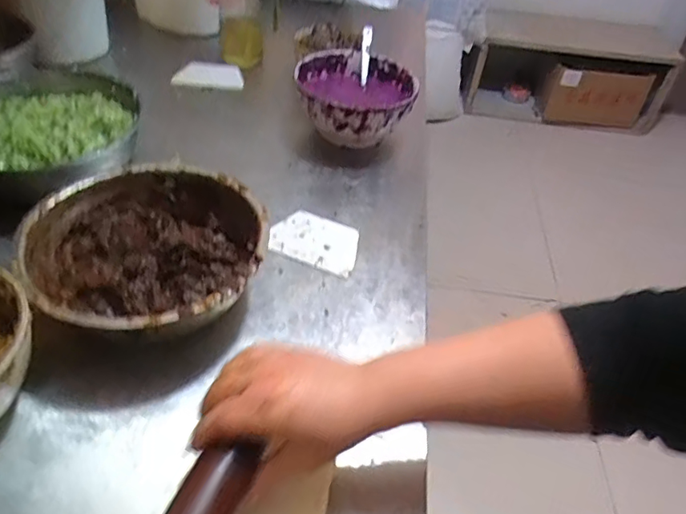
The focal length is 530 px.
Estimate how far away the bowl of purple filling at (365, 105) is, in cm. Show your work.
Opposite edges: (296, 89), (420, 89)
Physical span ≈ 18.2 cm
Span in the image = 420 - 296 = 124 px
Distance = focal length * physical span / span in the image = 530 * 18.2 / 124 = 77.8 cm
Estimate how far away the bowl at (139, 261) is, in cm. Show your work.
Opposite edges: (14, 250), (266, 250)
Physical span ≈ 25.0 cm
Span in the image = 266 - 14 = 252 px
Distance = focal length * physical span / span in the image = 530 * 25.0 / 252 = 52.6 cm
